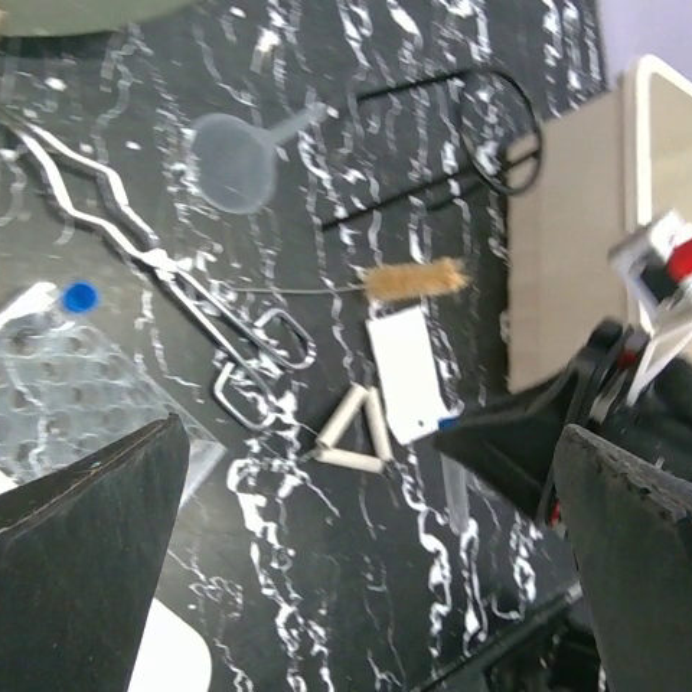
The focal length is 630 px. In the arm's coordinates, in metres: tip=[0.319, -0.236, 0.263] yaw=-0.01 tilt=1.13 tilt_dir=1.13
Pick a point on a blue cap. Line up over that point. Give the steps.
Blue cap: at (78, 302)
Where the gripper would land: (75, 415)
Gap right in the image ≈ -0.001 m
Gap up in the image ≈ 0.061 m
Image right, in the arm's axes = (cos(yaw), sin(yaw)) = (cos(-0.01), sin(-0.01)) = (1.000, -0.010)
Image up, in the arm's axes = (-sin(yaw), cos(yaw)) = (0.010, 1.000)
Move = gap right * image right + gap up * image up = -0.001 * (1.000, -0.010) + 0.061 * (0.010, 1.000) = (0.000, 0.061) m
Target = tip + move = (0.319, -0.236) + (0.000, 0.061) = (0.319, -0.175) m
Length of the move = sqrt(0.000^2 + 0.061^2) = 0.061 m
Lined up before the move (within 0.02 m)? 0.061 >= 0.02, so no
